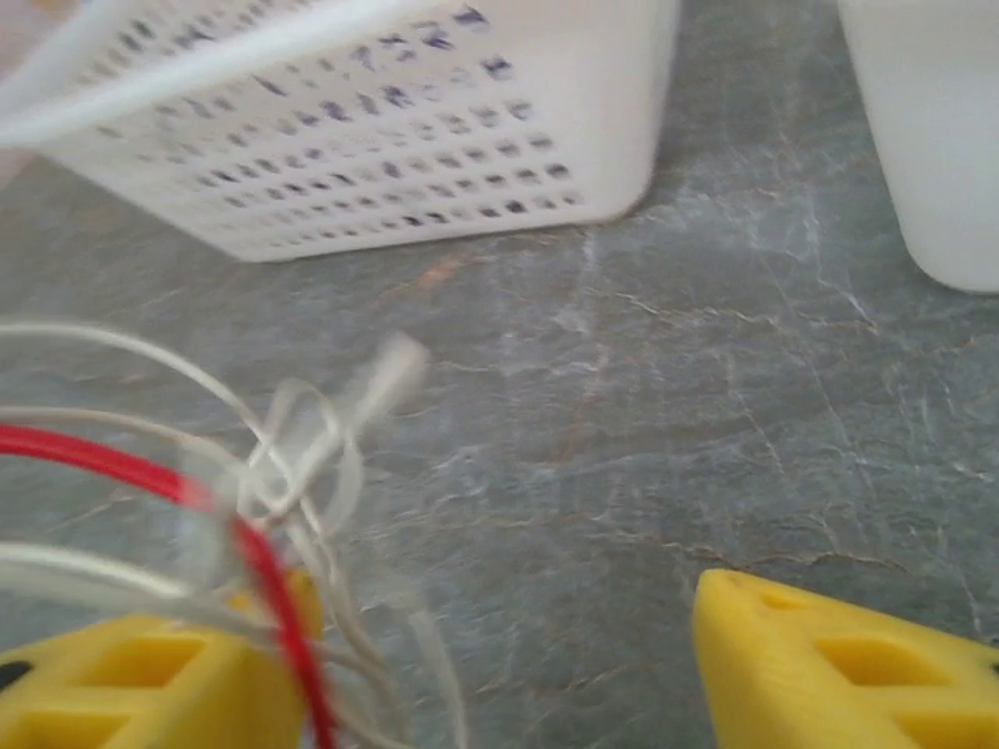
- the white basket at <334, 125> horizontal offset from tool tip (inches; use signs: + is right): -2.0
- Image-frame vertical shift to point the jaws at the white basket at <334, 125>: up
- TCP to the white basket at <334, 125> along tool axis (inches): 4.7
